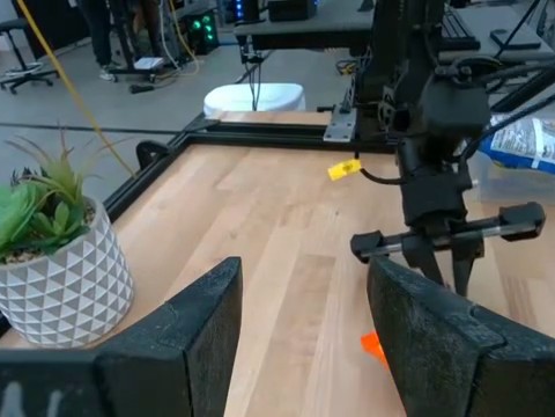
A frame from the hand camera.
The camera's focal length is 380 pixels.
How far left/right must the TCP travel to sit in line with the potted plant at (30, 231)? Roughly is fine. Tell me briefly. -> Roughly 23cm left.
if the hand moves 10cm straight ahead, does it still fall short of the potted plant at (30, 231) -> yes
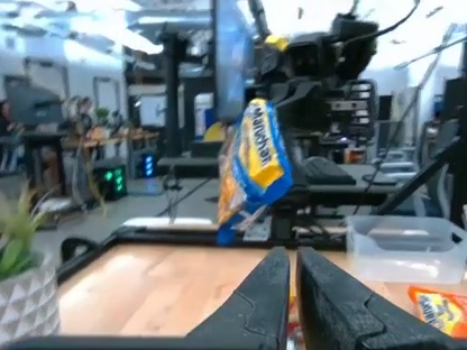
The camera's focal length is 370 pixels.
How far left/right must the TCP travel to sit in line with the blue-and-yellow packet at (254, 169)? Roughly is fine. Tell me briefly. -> Roughly 2cm left.
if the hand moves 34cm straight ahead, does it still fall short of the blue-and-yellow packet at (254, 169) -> no
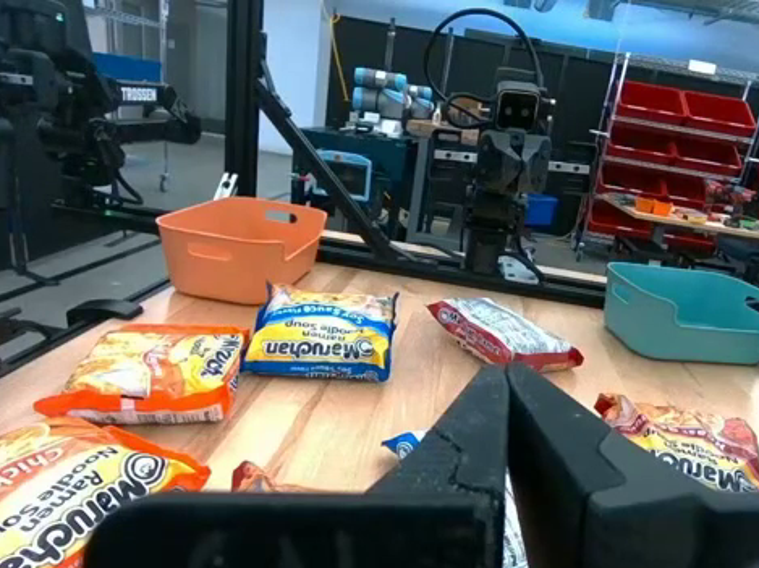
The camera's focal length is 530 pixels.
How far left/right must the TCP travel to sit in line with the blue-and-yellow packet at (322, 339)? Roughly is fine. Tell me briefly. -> Roughly 12cm left.
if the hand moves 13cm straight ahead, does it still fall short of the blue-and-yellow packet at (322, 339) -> yes
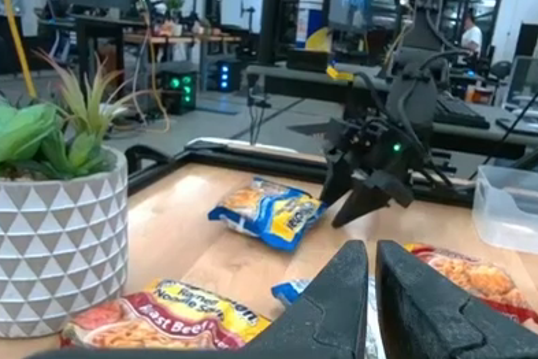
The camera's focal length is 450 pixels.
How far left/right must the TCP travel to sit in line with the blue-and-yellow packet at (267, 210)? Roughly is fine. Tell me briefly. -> Roughly 9cm left.
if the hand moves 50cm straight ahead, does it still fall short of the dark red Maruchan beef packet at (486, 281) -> no
